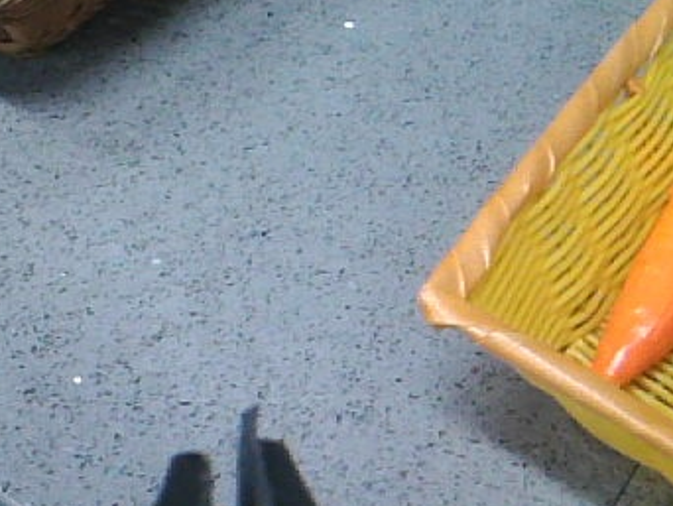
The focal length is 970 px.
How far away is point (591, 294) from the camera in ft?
1.179

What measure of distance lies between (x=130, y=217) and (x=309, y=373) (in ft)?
0.358

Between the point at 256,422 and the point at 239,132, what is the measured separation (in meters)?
0.157

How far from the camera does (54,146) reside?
1.426 feet

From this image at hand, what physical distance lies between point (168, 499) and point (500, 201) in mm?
243

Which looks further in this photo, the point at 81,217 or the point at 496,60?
the point at 496,60

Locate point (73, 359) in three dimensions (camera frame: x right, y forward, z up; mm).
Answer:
(-100, 360, -41)

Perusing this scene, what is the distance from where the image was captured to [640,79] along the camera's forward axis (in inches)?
15.46

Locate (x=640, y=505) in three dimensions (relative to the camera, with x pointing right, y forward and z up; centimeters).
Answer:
(9.8, 33.3, -8.2)

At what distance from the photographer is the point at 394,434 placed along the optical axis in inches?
13.60

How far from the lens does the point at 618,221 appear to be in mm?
373

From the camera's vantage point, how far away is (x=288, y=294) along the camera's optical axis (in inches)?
15.14

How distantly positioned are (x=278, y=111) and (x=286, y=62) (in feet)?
0.120

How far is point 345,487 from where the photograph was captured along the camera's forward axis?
331mm

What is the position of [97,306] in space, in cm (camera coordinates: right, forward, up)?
(-9.5, 37.6, -2.1)

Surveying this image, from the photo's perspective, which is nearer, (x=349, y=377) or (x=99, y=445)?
(x=99, y=445)

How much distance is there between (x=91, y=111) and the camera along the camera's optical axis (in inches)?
17.76

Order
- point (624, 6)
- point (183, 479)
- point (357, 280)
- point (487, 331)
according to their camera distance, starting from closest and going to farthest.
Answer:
point (183, 479)
point (487, 331)
point (357, 280)
point (624, 6)

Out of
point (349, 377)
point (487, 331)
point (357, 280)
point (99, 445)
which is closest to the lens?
point (487, 331)

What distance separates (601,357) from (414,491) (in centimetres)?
7.8

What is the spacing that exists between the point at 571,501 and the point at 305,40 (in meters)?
0.263

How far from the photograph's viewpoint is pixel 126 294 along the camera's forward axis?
38.1 centimetres

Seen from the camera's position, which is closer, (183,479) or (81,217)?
(183,479)
